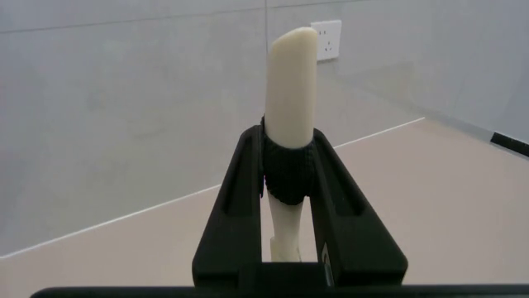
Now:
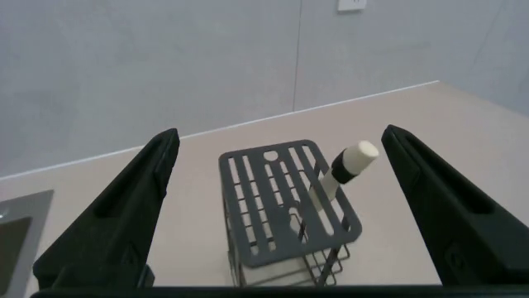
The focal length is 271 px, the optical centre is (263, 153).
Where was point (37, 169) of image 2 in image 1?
out of view
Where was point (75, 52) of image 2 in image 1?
out of view
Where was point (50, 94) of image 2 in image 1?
out of view
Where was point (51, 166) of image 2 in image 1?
out of view
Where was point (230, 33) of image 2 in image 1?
[187, 98]
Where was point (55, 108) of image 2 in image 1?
out of view
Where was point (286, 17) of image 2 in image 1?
[250, 76]
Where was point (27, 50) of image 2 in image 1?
out of view
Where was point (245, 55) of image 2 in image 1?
[207, 118]
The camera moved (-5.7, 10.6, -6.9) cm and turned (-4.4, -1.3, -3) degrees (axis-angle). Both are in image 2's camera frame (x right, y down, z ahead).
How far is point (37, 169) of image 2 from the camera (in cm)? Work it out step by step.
In image 1: out of view, so can't triangulate
Estimated depth ≈ 58.7 cm
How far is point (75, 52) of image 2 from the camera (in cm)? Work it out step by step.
In image 1: out of view, so can't triangulate
Estimated depth ≈ 50.6 cm
